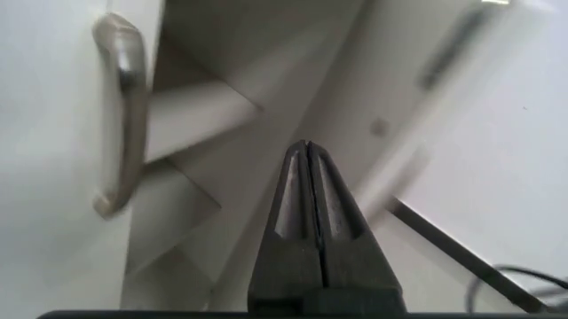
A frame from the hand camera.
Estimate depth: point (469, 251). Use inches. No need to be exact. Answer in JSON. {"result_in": 45}
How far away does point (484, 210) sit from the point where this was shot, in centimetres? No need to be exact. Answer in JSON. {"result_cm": 109}
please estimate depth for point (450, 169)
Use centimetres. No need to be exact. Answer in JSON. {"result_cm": 110}
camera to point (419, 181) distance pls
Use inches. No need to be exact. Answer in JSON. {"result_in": 46}
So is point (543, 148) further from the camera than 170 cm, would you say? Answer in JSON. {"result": false}
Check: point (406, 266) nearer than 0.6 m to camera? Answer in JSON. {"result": false}
